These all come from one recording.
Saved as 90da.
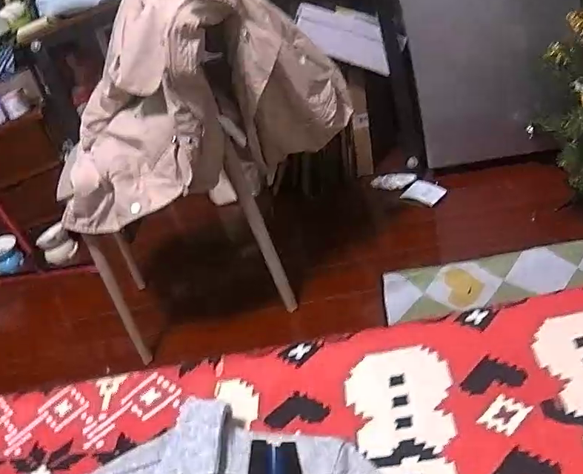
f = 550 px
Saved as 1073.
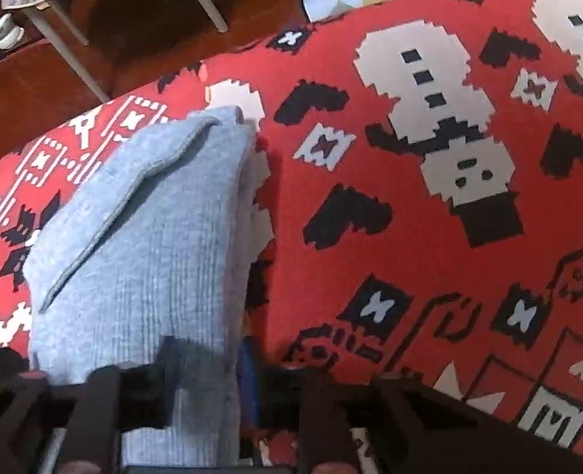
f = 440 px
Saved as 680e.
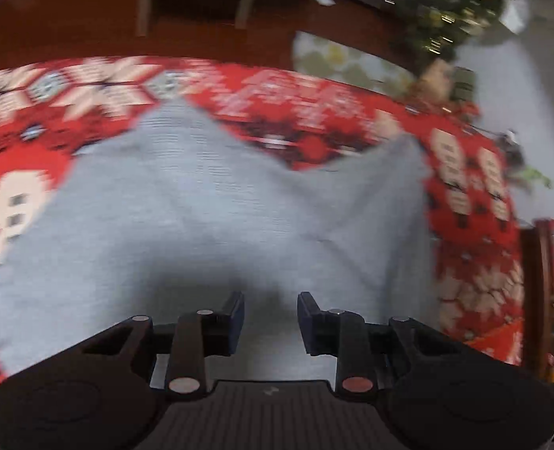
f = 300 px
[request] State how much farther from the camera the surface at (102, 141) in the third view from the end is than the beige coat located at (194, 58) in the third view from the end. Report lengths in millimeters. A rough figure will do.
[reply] About 198 mm further away.
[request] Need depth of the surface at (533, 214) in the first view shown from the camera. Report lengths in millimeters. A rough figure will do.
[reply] Its depth is about 1294 mm.
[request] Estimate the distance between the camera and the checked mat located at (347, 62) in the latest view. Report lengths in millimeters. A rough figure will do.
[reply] The checked mat located at (347, 62) in the latest view sits about 999 mm away.
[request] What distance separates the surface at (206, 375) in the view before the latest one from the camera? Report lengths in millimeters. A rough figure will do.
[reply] Somewhere near 150 mm.
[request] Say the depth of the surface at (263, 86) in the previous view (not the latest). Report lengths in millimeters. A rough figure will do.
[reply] Looks like 255 mm.
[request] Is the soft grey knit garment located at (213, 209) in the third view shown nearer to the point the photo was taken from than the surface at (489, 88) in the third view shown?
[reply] Yes.
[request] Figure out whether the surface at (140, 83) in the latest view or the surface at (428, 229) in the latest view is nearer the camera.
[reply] It's the surface at (140, 83) in the latest view.
